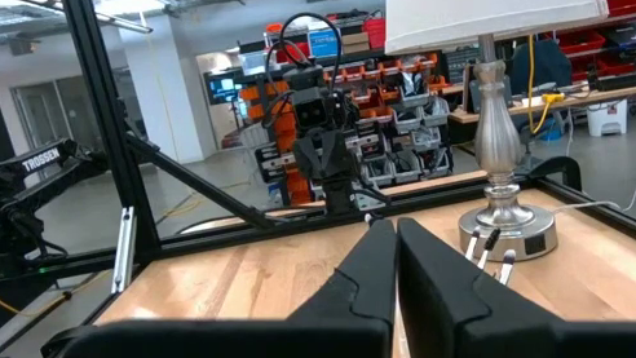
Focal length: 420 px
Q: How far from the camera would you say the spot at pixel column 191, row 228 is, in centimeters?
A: 90.1 cm
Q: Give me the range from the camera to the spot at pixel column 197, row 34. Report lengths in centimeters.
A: 509.7 cm
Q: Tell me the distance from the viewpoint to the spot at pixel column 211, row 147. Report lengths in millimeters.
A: 5306 mm
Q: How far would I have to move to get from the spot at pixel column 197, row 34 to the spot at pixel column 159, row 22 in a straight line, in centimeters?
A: 44.2 cm
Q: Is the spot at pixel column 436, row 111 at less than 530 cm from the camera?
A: yes
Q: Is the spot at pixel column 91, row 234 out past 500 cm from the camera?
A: no
